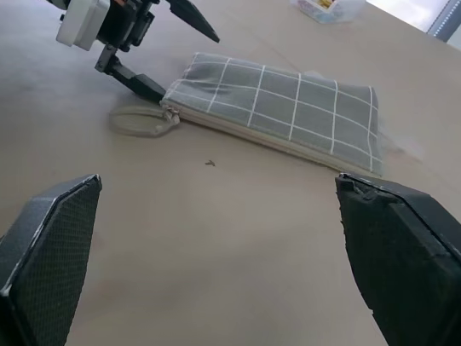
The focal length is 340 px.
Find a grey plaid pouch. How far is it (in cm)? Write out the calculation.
Pixel: (319, 119)
Edges: (169, 89), (377, 133)
Size in pixels = √((377 - 169)² + (133 - 89)²) = 213 px
Actual size ≈ 21.6 cm
Distance = focal length × actual size / size in pixels = 340 × 21.6 / 213 = 34.5 cm
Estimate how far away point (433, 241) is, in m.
0.062
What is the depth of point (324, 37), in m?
0.553
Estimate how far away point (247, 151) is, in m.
0.317
